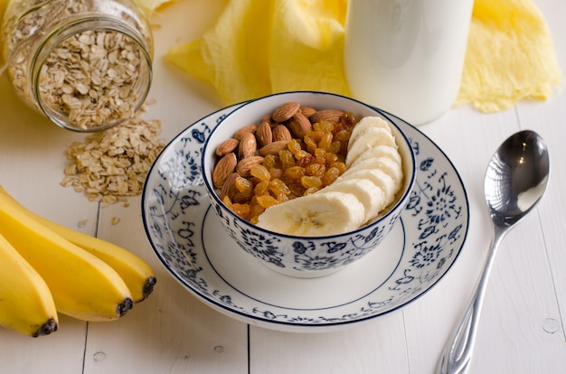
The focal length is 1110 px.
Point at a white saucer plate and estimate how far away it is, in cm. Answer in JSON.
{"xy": [291, 295], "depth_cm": 67.6}
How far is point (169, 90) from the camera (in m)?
0.86
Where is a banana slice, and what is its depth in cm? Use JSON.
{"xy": [315, 215], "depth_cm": 64.2}
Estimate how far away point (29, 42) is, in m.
0.79
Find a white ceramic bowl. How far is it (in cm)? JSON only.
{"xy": [301, 247], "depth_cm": 64.1}
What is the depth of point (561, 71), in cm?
87.5
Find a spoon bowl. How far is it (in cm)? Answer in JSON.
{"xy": [516, 177], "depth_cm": 77.1}
